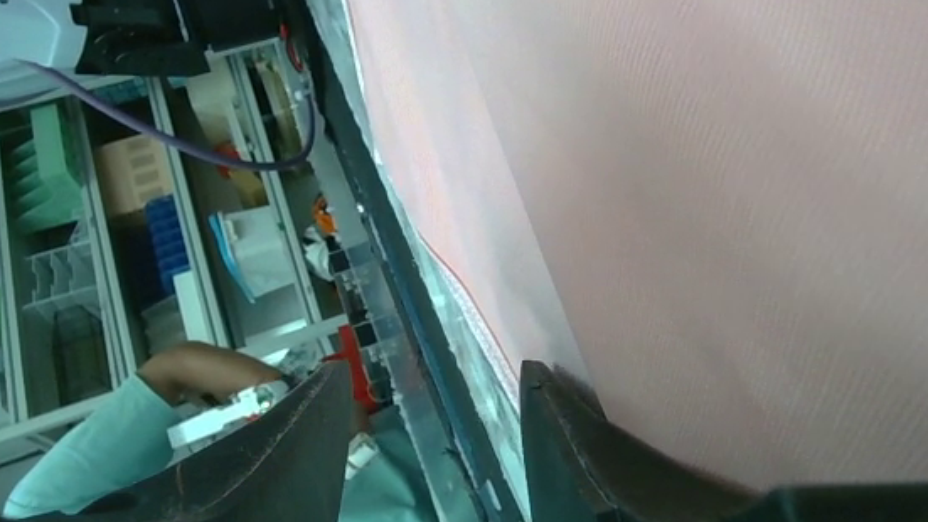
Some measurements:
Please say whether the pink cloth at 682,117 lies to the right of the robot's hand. Yes.
